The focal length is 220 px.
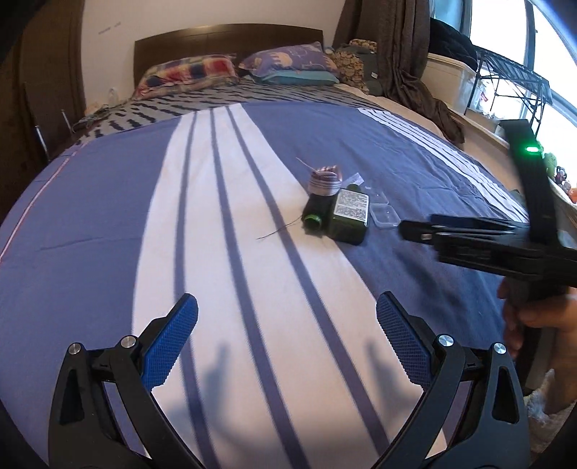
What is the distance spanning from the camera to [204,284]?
173 millimetres

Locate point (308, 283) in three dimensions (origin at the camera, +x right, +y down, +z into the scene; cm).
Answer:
(1.6, 4.2, 18.1)

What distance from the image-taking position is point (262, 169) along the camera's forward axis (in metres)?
0.317

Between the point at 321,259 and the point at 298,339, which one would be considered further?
the point at 321,259

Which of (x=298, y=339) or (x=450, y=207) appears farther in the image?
(x=450, y=207)

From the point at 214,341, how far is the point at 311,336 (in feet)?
0.227

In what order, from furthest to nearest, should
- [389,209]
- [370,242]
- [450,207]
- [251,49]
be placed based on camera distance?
[251,49] > [450,207] > [389,209] > [370,242]

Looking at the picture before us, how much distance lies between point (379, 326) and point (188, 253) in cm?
17.9

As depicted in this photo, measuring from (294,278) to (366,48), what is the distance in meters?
1.715

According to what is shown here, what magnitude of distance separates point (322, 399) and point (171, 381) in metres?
0.103

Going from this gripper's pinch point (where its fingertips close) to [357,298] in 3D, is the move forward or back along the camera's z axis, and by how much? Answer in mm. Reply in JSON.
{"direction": "forward", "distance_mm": 41}

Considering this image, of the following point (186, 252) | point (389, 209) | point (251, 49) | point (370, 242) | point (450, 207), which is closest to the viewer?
point (186, 252)

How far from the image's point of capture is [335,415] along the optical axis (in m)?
0.104

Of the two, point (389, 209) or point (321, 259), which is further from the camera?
point (389, 209)

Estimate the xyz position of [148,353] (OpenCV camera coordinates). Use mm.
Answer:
(-50, 43, 58)

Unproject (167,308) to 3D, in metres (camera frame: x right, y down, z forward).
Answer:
(-0.098, 0.061, 0.152)

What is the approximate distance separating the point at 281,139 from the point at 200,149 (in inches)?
6.22

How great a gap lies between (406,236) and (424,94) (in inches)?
49.06

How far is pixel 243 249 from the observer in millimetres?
204

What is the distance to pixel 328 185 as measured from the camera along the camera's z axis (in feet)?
0.770

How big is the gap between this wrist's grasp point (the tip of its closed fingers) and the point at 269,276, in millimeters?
56

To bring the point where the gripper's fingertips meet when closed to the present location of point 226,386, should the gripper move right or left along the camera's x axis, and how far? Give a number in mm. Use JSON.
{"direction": "left", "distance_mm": 41}

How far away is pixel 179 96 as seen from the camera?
914 mm

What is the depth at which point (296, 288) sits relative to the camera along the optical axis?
0.581 feet

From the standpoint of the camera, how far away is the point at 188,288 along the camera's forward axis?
168 mm

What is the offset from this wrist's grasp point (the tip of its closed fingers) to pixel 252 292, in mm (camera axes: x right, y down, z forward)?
(-29, 13, 41)

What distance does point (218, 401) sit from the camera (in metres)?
0.107
